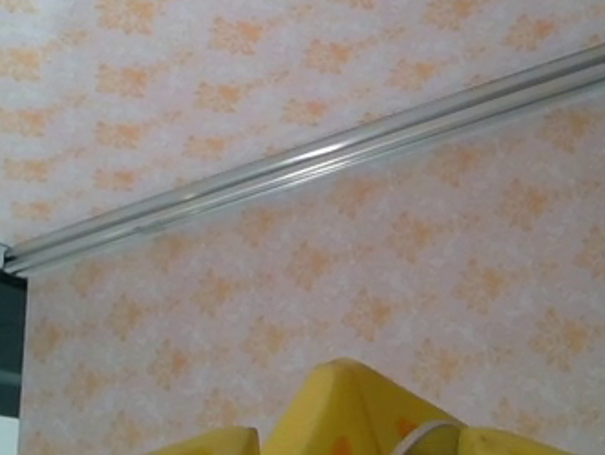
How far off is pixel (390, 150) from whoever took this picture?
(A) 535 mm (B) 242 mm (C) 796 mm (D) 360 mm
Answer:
(C) 796 mm
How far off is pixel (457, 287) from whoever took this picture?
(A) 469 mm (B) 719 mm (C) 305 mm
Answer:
(B) 719 mm
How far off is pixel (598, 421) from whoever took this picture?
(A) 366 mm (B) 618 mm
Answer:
(B) 618 mm
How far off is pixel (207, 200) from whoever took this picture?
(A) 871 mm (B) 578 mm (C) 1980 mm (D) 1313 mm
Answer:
(A) 871 mm
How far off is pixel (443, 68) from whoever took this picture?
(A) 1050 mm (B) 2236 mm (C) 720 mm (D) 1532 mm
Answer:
(C) 720 mm
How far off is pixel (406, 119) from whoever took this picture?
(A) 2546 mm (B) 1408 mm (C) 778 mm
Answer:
(C) 778 mm
